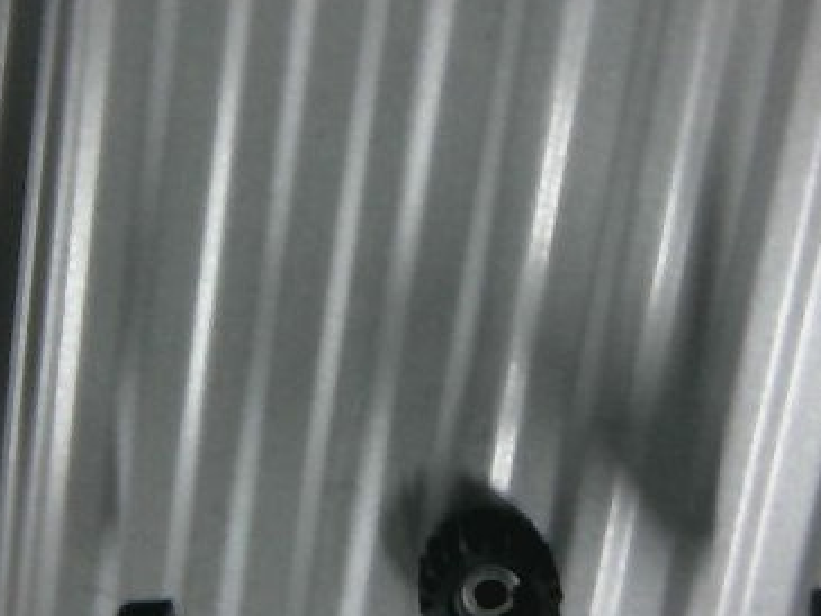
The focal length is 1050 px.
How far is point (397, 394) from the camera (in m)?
0.17
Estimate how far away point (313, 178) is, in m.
0.16
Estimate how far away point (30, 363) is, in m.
0.17
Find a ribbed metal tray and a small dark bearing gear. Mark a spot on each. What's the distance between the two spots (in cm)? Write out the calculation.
Ribbed metal tray: pixel (588, 113), depth ≈ 15.7 cm
Small dark bearing gear: pixel (491, 596), depth ≈ 16.0 cm
Offset in the image plane ≈ 7.5 cm
Depth offset = 16.0 - 15.7 = 0.3 cm
Total distance = √(offset in the image plane² + depth offset²) = √(7.5² + 0.3²) = 7.5 cm
